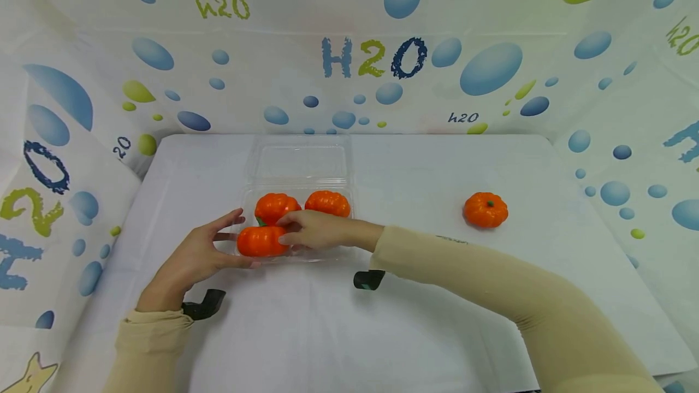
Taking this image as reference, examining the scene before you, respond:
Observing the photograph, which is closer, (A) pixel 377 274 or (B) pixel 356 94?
(A) pixel 377 274

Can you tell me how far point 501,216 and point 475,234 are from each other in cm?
6.5

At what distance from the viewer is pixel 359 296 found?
46.3cm

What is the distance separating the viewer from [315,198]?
47.4 centimetres

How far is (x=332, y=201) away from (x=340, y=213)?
0.028m

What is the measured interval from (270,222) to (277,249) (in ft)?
0.205

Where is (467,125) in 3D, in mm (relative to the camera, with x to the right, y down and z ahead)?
(296, -209, 699)

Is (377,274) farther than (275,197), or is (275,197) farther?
(275,197)

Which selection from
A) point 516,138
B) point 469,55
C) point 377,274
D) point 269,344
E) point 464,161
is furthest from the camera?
point 516,138

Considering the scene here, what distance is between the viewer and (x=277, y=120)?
624mm

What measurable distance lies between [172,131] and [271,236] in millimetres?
445

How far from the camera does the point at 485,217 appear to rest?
1.705ft

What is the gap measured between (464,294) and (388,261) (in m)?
0.095

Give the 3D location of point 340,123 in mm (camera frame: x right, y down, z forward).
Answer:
(-41, -195, 639)

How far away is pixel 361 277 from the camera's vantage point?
0.371 m

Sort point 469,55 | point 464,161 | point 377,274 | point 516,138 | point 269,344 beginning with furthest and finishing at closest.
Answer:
point 516,138, point 464,161, point 469,55, point 269,344, point 377,274

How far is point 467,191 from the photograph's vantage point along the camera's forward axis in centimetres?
61.3

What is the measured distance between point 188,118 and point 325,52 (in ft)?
1.199

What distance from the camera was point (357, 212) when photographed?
0.560 meters

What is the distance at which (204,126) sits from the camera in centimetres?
61.8

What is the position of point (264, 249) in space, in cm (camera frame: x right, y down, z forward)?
(-14.5, 9.4, 41.0)

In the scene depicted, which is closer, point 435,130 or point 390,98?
point 390,98

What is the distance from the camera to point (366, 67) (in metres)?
0.509
